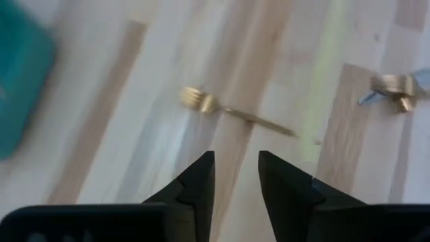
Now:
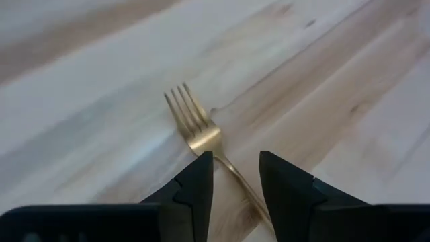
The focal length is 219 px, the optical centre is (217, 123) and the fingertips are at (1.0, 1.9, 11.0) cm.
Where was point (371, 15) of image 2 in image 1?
out of view
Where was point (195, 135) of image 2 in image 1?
[200, 104]
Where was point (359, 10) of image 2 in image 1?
out of view
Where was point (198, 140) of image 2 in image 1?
[203, 106]
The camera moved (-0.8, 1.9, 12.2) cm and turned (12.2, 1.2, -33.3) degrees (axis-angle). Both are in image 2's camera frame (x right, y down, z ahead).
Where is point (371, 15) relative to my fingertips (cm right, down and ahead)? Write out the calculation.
Match in image 1: out of view, so can't triangulate
Estimated depth ≈ 22.6 cm
Right of the camera ≈ 16.2 cm
Down from the camera ≈ -11.3 cm
Offset = (right, down, depth) - fingertips = (16.2, -11.3, 22.6) - (1.0, 1.9, 11.0) = (15.2, -13.2, 11.6) cm
If I closed now, would that point be between the fingertips? no
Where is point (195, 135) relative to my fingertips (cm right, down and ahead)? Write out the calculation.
Match in image 1: (200, 104)
Lens distortion: small
With the camera's turn undone = (200, 104) rotated by (-12.2, -1.2, 33.3) degrees = (196, 141)
Disparity in y = 141 - 135 = 6 px, too small to triangulate
Estimated depth ≈ 15.4 cm
Right of the camera = (x - centre x) × depth / focal length = (195 - 217) × 15.4 / 219 = -1.5 cm
Down from the camera = (y - centre y) × depth / focal length = (135 - 123) × 15.4 / 219 = 0.8 cm
Offset = (right, down, depth) - fingertips = (-1.5, 0.8, 15.4) - (1.0, 1.9, 11.0) = (-2.5, -1.1, 4.4) cm
If I closed now, would that point be between the fingertips? no
